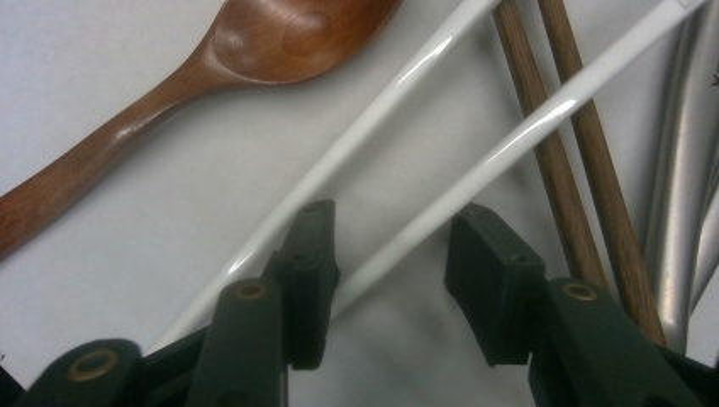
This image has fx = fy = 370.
**Question:** For this image, determine the depth of point (462,139). Answer in a sentence.
**Answer:** Point (462,139) has a depth from the camera of 4.4 inches.

**Question:** Measure how far point (295,65) and the brown chopsticks at (560,175) are from each other. Answer in a sentence.
**Answer:** The straight-line distance between point (295,65) and the brown chopsticks at (560,175) is 3.1 inches.

**Question:** Let me know the depth of point (50,126). Answer in a sentence.
**Answer:** Relative to the camera, point (50,126) sits at a depth of 4.7 inches.

**Question:** Given point (58,100) and the brown chopsticks at (560,175), return the one closer to the camera. Answer in a sentence.
**Answer:** Between point (58,100) and the brown chopsticks at (560,175), the one that comes first in depth is the brown chopsticks at (560,175).

**Question:** Estimate how far point (50,126) lies from point (692,178) in the physical scene. Answer in a sentence.
**Answer:** The distance from point (692,178) to point (50,126) is 7.7 inches.

**Question:** Tell me the distance between point (95,41) and point (58,100). Answer in a sentence.
**Answer:** As the crow flies, point (95,41) to point (58,100) is 0.9 inches.

**Question:** From where this photo was taken, how far away is point (295,65)? Answer in a sentence.
**Answer:** Relative to the camera, point (295,65) sits at a depth of 4.3 inches.

